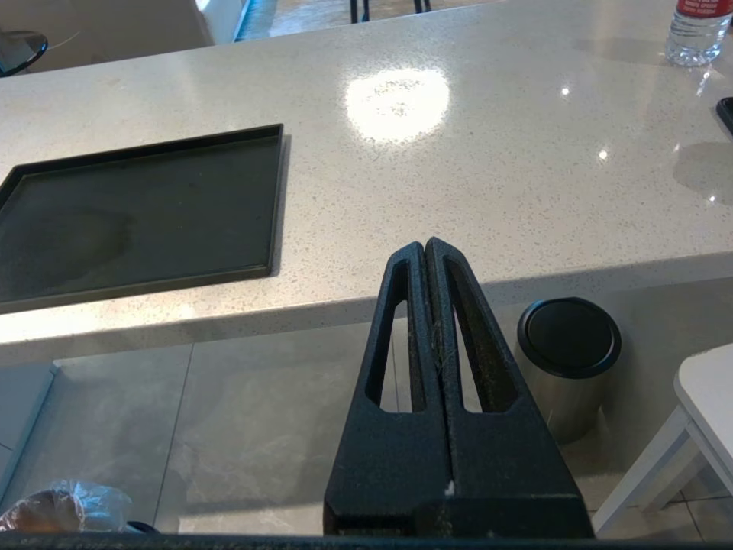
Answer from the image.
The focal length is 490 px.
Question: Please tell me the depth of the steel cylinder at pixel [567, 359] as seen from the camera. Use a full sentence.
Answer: Seen from the camera, the steel cylinder at pixel [567, 359] lies at a depth of 92.5 centimetres.

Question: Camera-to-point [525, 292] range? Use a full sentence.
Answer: From where the picture was taken, point [525, 292] is about 42.9 centimetres away.

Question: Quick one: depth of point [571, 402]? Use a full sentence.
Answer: The range from the camera to point [571, 402] is 97.7 centimetres.

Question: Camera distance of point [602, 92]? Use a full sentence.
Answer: The camera's distance to point [602, 92] comes out to 58.7 centimetres.

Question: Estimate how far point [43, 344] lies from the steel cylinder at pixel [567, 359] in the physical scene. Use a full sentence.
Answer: Measured in 3D, the distance from the steel cylinder at pixel [567, 359] to point [43, 344] is 83.6 centimetres.

